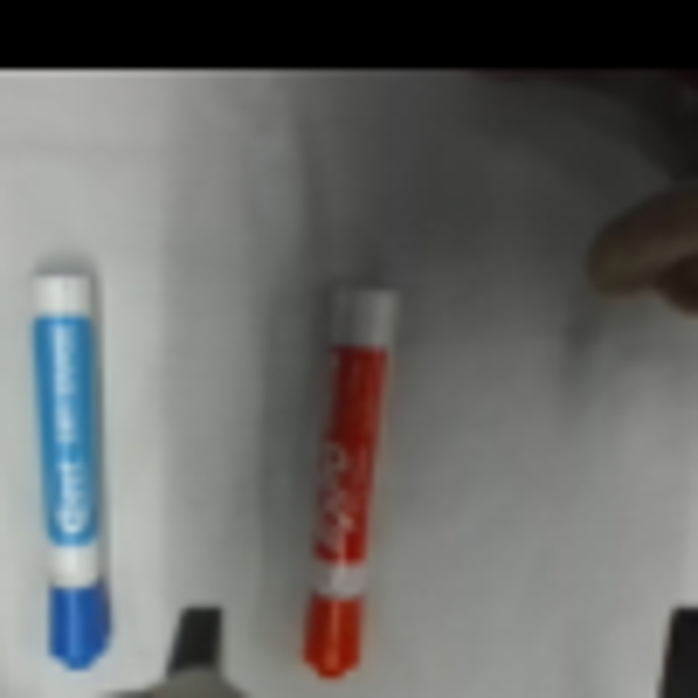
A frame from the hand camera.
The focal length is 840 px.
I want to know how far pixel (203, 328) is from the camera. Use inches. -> Pixel (203, 328) has a depth from the camera of 10.1in.
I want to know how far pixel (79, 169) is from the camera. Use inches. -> Pixel (79, 169) has a depth from the camera of 9.8in.
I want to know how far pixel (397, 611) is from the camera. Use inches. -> Pixel (397, 611) has a depth from the camera of 10.6in.
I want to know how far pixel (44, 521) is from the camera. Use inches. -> Pixel (44, 521) has a depth from the camera of 9.5in.
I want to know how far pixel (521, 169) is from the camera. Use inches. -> Pixel (521, 169) has a depth from the camera of 10.3in.
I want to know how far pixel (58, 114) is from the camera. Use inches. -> Pixel (58, 114) has a depth from the camera of 9.8in.
